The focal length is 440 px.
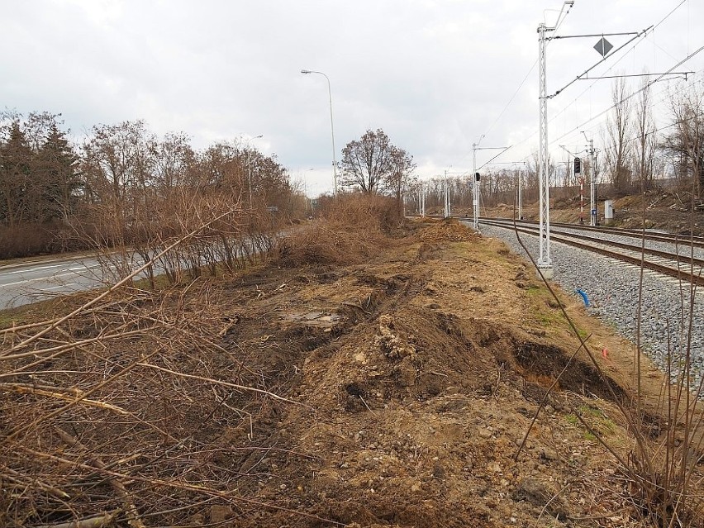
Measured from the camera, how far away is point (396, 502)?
3031 mm

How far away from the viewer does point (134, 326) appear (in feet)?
13.5

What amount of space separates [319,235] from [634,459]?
13525mm

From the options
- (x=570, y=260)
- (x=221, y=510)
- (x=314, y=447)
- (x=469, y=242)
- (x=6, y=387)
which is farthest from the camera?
(x=469, y=242)

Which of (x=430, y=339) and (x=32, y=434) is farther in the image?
(x=430, y=339)

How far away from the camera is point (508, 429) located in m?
3.90

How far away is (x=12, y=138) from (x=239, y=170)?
21.4 m

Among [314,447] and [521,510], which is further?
[314,447]

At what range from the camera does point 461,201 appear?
76.7 meters

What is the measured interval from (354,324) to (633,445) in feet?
17.1

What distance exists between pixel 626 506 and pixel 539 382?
3.11 meters

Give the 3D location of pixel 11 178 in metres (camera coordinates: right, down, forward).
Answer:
(-19.52, -4.92, 25.06)

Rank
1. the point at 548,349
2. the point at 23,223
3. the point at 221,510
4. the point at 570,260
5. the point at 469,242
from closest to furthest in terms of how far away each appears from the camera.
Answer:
the point at 221,510, the point at 548,349, the point at 570,260, the point at 469,242, the point at 23,223

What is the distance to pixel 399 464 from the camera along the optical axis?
3.53m

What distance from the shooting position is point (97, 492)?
251 cm

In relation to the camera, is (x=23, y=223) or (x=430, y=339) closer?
(x=430, y=339)

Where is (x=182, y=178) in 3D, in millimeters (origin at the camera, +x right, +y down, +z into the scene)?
(-4478, -2244, 11539)

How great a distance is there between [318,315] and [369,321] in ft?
3.56

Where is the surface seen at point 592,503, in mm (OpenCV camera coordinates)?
(1625, 1617, 2953)

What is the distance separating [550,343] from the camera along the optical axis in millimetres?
6422

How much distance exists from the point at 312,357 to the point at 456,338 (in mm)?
2080

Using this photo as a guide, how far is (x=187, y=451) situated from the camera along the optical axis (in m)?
3.14

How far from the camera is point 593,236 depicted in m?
20.6
